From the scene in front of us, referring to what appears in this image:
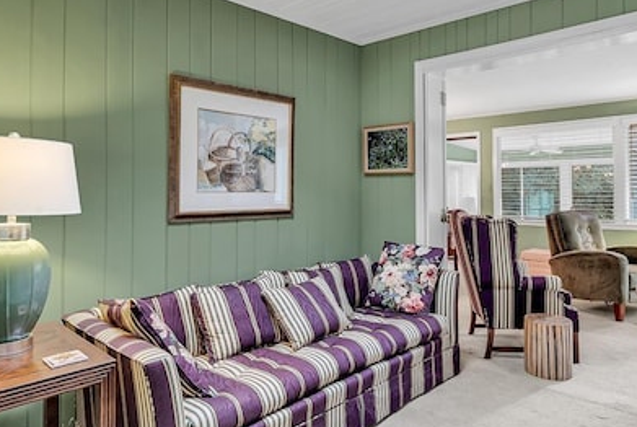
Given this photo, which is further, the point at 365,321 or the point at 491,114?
the point at 491,114

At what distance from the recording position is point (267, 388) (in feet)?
7.05

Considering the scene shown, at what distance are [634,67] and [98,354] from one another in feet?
16.9

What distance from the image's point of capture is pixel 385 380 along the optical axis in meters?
2.67

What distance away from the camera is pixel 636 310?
4.89 metres

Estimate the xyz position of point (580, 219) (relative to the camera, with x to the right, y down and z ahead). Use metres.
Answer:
(2.81, 0.05, 5.22)

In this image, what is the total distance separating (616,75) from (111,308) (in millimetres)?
5187

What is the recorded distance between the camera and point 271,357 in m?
2.49

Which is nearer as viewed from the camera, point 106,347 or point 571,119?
point 106,347

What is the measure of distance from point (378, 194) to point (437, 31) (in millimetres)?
1324

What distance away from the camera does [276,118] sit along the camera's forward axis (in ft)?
11.1

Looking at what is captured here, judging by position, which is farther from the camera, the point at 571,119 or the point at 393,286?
the point at 571,119

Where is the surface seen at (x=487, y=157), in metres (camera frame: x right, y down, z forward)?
(2.65, -0.89, 7.59)

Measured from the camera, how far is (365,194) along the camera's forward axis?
4.07 m

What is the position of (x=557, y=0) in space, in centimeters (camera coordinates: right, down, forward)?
(148, -131, 291)

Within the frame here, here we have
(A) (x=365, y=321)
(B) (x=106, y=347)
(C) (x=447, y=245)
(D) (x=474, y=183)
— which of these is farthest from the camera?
(D) (x=474, y=183)

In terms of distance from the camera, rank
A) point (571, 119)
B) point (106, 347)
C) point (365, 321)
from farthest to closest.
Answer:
point (571, 119)
point (365, 321)
point (106, 347)

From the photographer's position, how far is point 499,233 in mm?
3656

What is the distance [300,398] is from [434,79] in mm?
2486

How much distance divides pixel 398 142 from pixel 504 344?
1.77 meters

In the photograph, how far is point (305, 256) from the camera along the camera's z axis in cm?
367

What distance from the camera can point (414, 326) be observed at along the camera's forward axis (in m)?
2.93

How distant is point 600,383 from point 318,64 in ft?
9.35
